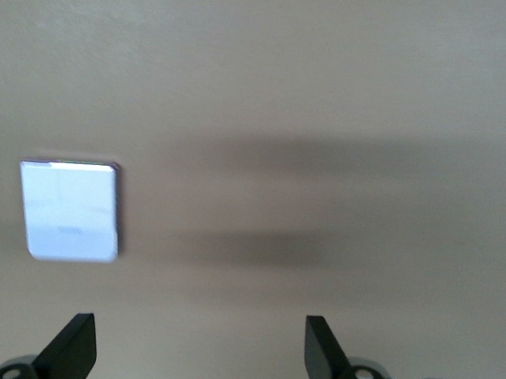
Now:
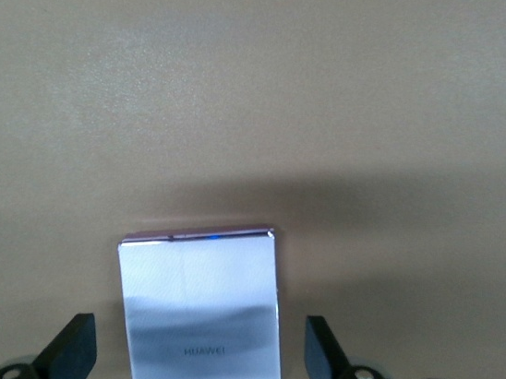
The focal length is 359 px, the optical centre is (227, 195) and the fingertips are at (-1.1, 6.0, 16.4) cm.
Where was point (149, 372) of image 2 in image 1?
[41, 241]
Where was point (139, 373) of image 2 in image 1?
[34, 243]
